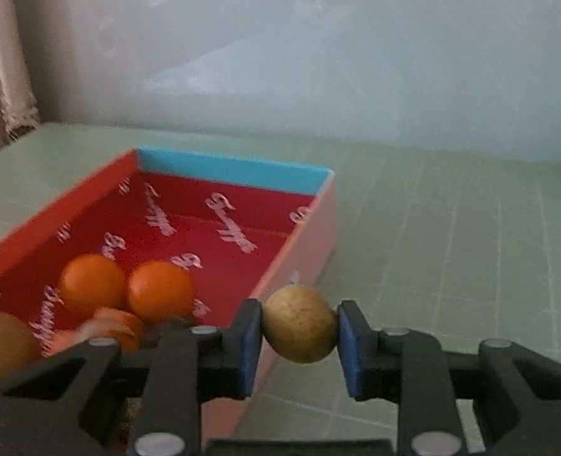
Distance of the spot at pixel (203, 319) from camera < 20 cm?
No.
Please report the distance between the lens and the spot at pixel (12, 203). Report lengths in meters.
Looks like 0.427 m.
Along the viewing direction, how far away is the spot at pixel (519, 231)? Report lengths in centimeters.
Depth: 32.9 cm.
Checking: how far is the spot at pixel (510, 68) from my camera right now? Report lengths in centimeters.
Somewhere near 39.9 cm.
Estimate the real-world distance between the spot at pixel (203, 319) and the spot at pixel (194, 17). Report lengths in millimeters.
I get 386 mm.
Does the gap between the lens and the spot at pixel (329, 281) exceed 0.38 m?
No.
